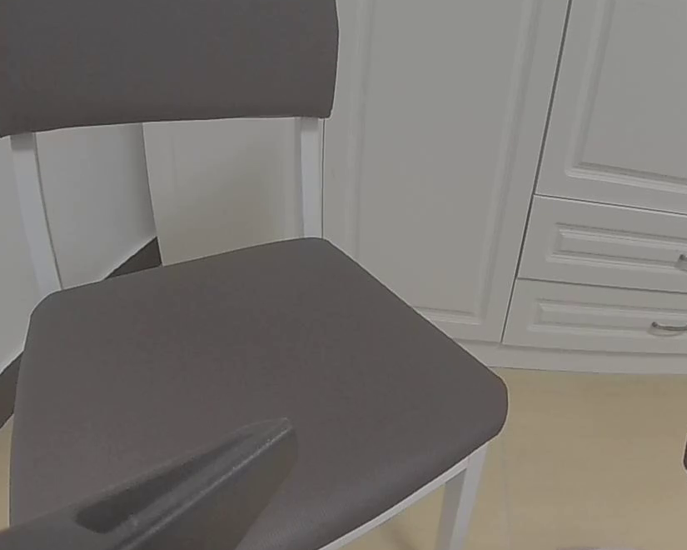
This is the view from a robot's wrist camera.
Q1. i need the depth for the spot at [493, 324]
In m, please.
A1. approx. 0.908 metres

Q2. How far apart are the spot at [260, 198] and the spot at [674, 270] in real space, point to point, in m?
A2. approx. 0.877 metres

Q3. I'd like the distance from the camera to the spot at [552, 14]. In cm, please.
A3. approx. 56.6 centimetres

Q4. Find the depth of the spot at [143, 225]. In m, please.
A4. approx. 1.254 metres

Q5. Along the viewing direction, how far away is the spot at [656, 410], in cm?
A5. approx. 79.9 centimetres

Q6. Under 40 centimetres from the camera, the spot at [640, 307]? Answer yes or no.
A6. no

